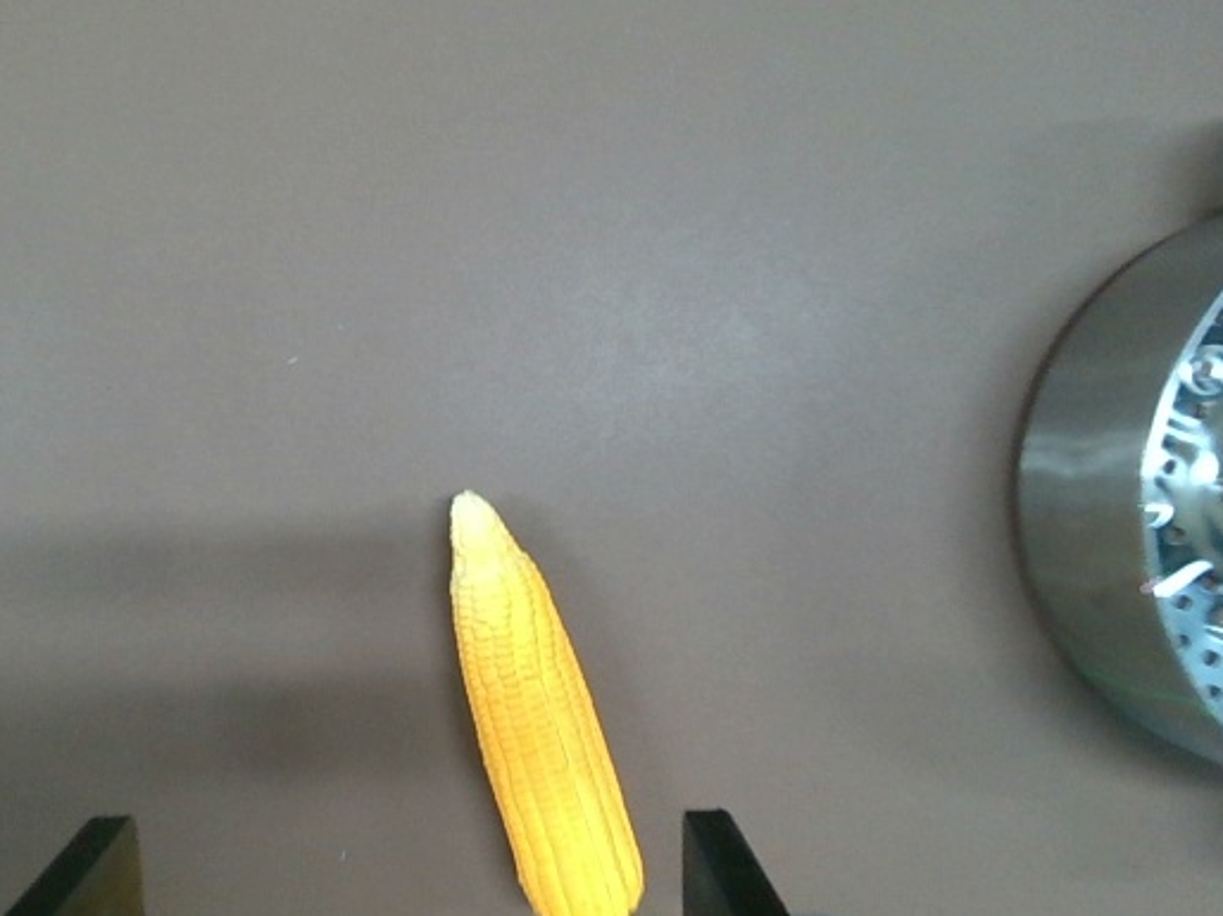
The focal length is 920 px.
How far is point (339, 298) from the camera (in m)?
0.372
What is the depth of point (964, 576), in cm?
37.3
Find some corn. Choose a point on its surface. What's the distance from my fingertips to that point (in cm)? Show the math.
Where the fingertips would meet: at (414, 826), depth ≈ 16.4 cm
Corn: at (546, 755), depth ≈ 33.5 cm
Forward = object depth − fingertip depth = 33.5 − 16.4 = 17.1 cm
Right of the fingertips ≈ 3.7 cm
Down from the fingertips ≈ 3.6 cm
Straight-line distance = √(forward² + right² + down²) = √(17.1² + 3.7² + 3.6²) = 17.9 cm
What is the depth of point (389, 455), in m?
0.375
